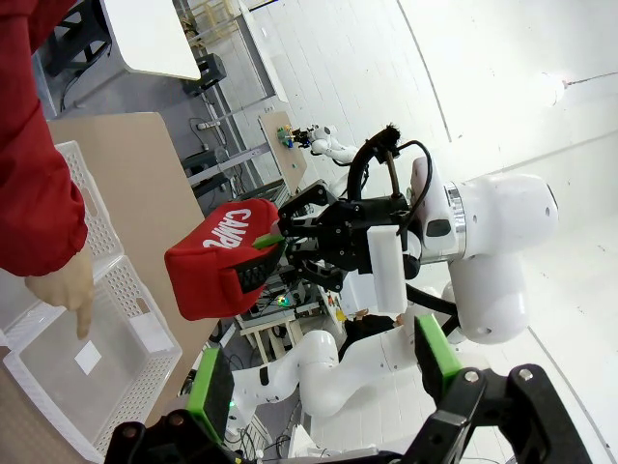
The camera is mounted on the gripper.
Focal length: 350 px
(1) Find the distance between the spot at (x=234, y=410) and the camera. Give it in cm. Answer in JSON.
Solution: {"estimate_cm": 90.5}
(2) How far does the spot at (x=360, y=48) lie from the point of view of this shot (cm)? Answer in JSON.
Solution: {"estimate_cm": 347.3}
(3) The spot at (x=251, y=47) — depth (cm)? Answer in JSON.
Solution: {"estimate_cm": 297.8}
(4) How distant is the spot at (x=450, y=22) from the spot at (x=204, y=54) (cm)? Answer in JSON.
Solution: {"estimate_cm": 282.0}
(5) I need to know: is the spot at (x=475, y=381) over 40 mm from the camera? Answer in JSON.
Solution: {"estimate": true}
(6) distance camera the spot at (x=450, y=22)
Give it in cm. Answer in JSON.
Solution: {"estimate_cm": 317.7}
